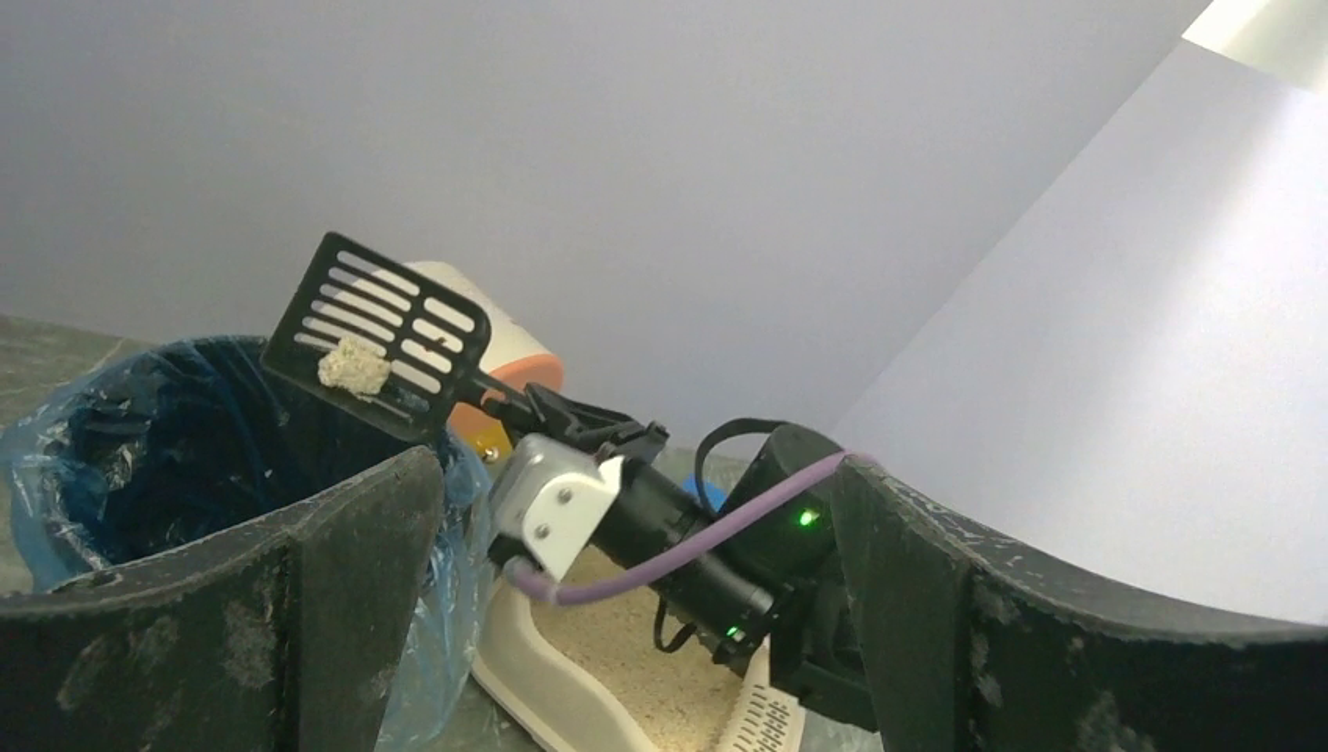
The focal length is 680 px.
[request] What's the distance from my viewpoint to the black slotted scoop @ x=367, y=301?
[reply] around 425 mm
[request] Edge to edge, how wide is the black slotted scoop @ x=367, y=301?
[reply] around 125 mm
